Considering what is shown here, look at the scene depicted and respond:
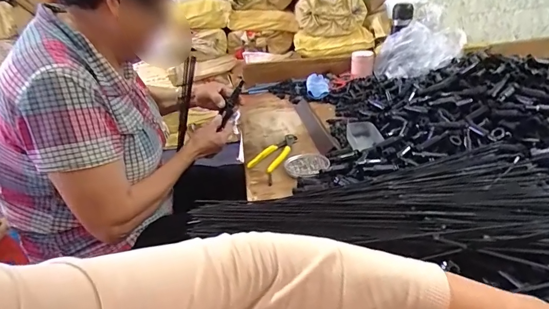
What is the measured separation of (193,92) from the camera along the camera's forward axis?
3.168ft

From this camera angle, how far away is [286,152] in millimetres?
833

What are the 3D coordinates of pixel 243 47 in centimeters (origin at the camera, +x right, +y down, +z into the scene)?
(-18.5, -64.6, 230.1)

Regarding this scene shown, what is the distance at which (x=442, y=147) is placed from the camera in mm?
713

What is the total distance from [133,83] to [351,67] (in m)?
0.64

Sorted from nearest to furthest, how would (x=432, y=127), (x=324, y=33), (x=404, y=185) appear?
(x=404, y=185)
(x=432, y=127)
(x=324, y=33)

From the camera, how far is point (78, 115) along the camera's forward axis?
2.059 feet

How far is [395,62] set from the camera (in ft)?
3.63

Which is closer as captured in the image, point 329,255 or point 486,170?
point 329,255

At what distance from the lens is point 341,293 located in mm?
297

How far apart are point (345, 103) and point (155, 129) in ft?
1.68

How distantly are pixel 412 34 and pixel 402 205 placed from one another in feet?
2.25

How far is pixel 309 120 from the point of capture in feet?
3.35

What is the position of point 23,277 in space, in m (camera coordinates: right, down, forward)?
(-0.142, 0.069, 0.215)

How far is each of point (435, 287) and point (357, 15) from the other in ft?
6.30

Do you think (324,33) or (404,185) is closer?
(404,185)

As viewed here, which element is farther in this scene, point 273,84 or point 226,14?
point 226,14

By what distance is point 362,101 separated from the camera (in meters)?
1.01

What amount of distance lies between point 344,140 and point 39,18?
0.64 m

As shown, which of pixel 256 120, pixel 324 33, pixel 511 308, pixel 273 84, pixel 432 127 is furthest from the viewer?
pixel 324 33

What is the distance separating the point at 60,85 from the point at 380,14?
185.0cm

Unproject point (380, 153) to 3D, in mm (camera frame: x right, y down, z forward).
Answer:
(203, -2, 728)

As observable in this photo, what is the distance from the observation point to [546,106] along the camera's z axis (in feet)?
2.32
